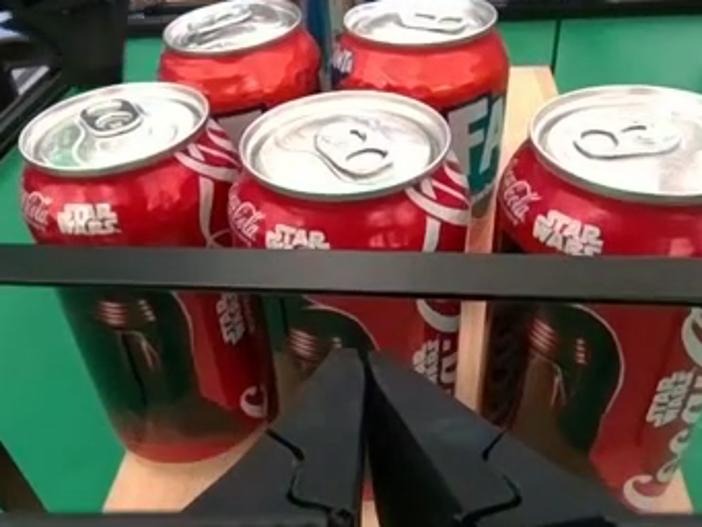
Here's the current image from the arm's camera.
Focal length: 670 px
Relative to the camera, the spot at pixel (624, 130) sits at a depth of 16.7 cm.
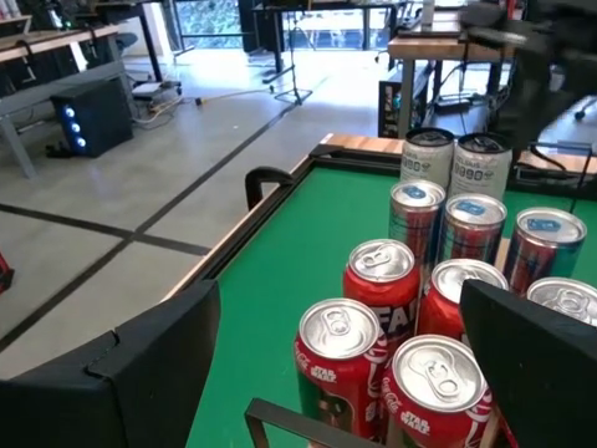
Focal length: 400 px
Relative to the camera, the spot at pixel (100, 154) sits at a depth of 358.5 cm.
